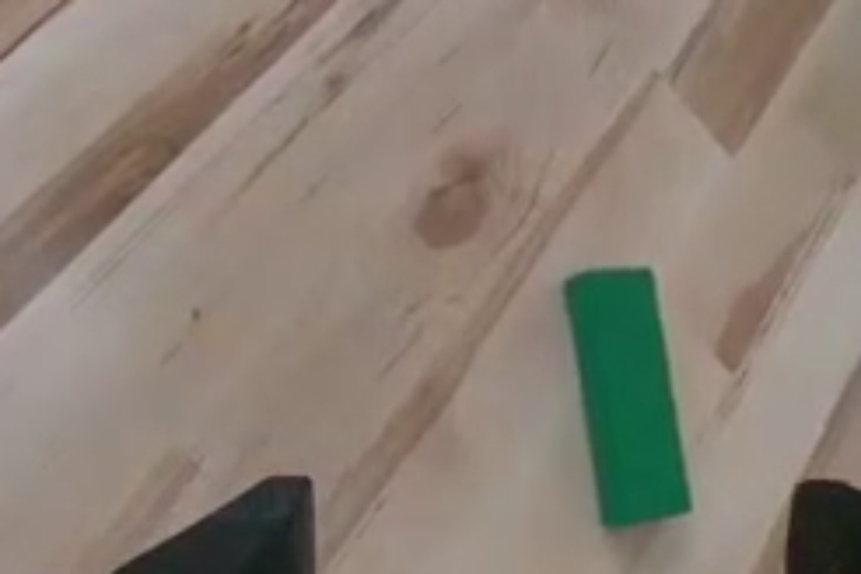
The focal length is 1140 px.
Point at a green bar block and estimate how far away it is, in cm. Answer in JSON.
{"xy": [607, 295], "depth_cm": 34.3}
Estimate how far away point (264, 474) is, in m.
0.285
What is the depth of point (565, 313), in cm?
34.7
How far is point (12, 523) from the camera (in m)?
0.250
